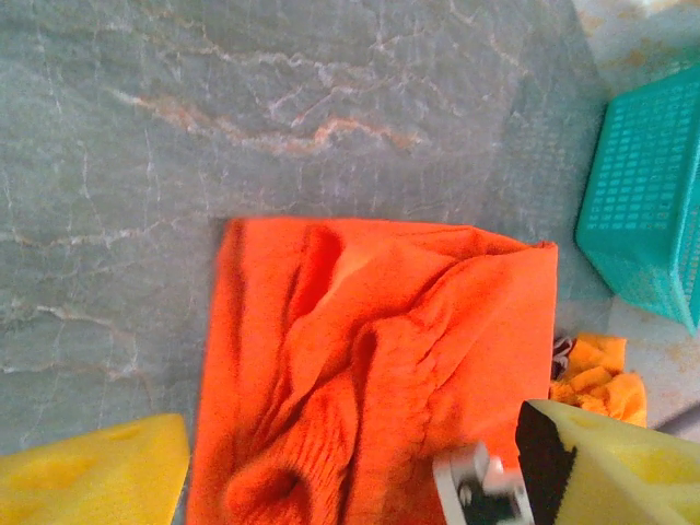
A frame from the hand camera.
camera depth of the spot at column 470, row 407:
24.2 centimetres
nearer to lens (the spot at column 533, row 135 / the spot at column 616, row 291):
The spot at column 533, row 135
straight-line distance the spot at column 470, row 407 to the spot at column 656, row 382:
63.0 centimetres
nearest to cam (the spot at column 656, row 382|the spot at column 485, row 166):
The spot at column 485, row 166
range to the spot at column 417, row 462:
22.4 centimetres
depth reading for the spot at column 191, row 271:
17.9 centimetres
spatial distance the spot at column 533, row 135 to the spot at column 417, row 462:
31.0 centimetres
